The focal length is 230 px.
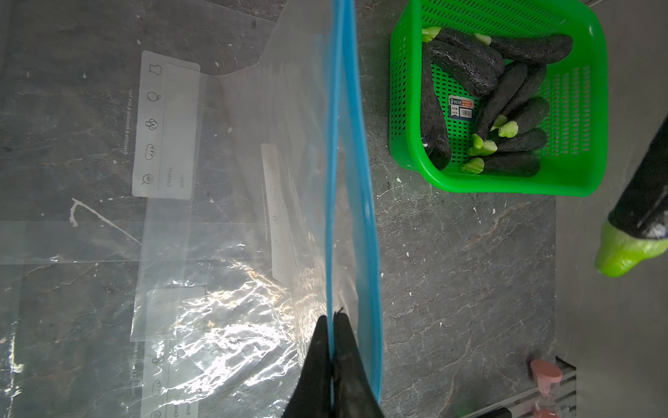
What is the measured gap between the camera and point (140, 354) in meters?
0.238

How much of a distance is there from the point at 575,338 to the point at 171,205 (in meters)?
0.792

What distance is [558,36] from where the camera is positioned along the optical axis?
1.183 ft

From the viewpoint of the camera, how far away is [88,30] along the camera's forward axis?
0.225 m

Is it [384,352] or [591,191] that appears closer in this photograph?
[384,352]

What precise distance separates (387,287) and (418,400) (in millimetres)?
176

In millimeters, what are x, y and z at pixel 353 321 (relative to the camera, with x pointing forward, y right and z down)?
(103, 9, 50)

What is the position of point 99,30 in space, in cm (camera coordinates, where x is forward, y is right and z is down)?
(22.8, -22.9, -15.5)

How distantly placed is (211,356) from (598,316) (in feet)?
2.327

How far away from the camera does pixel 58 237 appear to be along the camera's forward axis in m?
0.217

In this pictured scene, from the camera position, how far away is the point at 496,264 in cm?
41.7

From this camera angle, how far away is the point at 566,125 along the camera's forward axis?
394 millimetres

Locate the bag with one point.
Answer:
(299,126)

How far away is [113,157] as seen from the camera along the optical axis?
0.758ft

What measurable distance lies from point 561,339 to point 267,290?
0.668 metres

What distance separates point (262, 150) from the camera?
0.281 m

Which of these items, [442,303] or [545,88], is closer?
[442,303]

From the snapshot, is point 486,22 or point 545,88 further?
point 545,88
